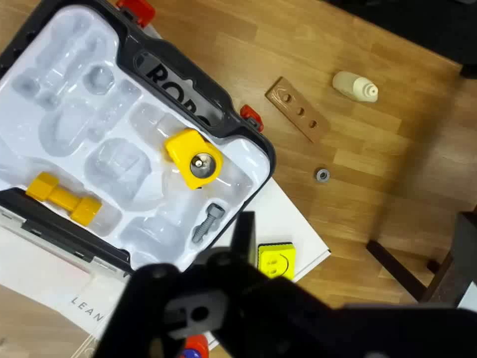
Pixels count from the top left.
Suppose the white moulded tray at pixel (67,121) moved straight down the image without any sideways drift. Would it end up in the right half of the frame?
no
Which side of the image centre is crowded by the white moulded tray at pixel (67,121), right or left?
left
